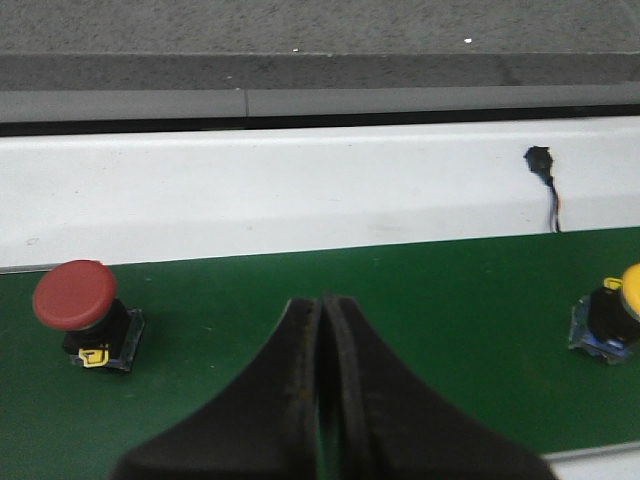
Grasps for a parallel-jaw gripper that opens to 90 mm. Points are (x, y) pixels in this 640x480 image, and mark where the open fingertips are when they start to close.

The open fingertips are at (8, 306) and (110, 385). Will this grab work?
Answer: No

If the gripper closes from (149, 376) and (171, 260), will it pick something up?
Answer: No

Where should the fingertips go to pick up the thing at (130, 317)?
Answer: [[19, 312], [162, 317]]

